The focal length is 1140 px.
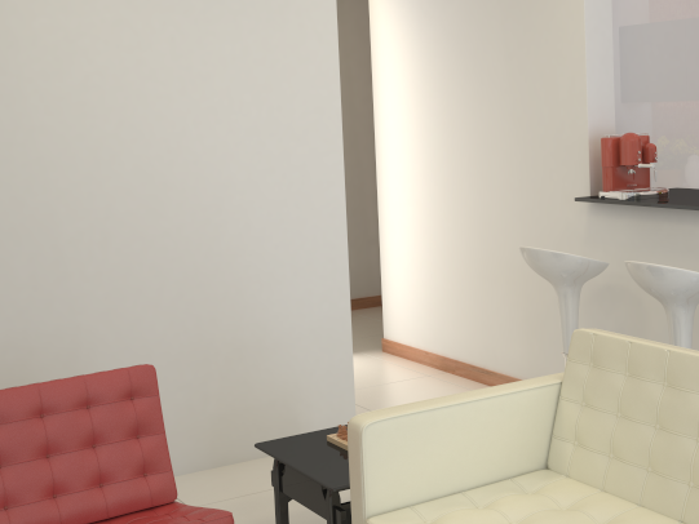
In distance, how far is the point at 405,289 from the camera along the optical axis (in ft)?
25.7

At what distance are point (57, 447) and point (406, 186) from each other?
4.00 m

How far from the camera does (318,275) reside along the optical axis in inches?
232

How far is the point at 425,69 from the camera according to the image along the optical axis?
7.29 m

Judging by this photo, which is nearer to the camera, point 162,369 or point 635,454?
point 635,454

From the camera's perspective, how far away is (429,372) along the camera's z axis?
24.5ft

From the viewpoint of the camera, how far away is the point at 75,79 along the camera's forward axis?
17.2 ft

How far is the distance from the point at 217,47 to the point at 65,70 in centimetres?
73

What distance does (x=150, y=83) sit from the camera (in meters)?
5.40

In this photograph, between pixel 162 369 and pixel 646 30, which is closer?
pixel 162 369

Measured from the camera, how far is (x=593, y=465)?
3.76 metres

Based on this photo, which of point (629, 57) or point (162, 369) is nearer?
point (162, 369)

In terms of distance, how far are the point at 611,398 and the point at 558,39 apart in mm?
2863

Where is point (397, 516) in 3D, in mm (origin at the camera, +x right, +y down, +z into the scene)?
(153, 797, 3640)

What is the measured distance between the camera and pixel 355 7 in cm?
968

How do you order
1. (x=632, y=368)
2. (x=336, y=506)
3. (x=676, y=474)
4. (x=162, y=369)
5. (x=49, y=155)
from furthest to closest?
1. (x=162, y=369)
2. (x=49, y=155)
3. (x=336, y=506)
4. (x=632, y=368)
5. (x=676, y=474)

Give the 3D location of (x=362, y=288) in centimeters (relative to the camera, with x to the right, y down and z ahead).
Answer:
(12, 23, 997)

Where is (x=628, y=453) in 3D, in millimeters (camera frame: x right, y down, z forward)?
(890, 613, 3628)

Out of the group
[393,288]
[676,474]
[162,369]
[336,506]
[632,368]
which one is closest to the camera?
[676,474]

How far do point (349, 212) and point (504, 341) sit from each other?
3.27 metres

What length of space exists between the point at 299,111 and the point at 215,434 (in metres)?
1.64

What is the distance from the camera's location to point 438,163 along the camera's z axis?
727cm

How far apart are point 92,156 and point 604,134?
2612 millimetres
